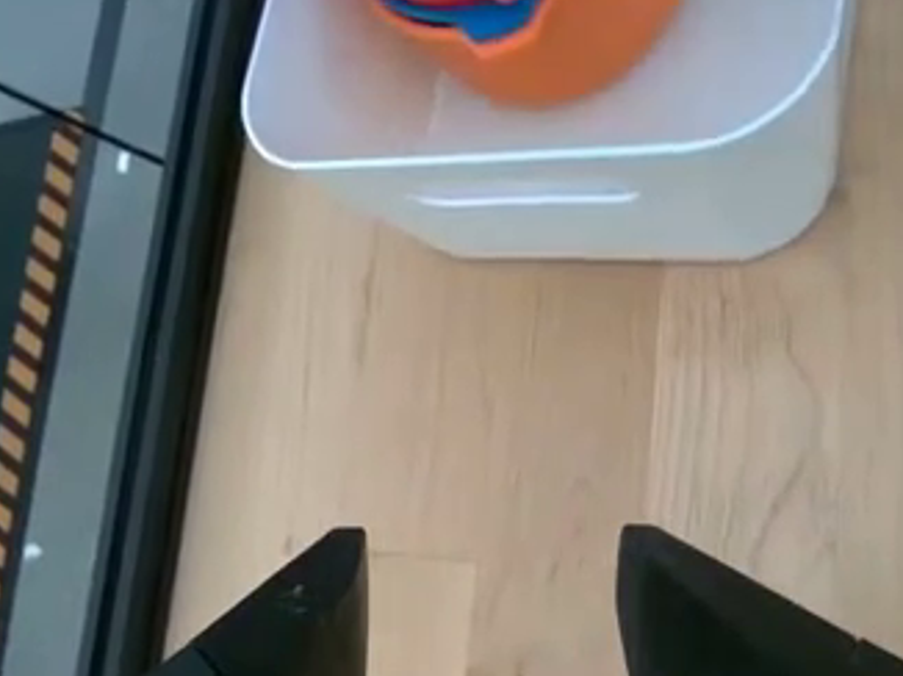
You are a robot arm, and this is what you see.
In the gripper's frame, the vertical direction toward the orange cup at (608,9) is up.
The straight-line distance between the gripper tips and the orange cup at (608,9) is 17.3 centimeters.
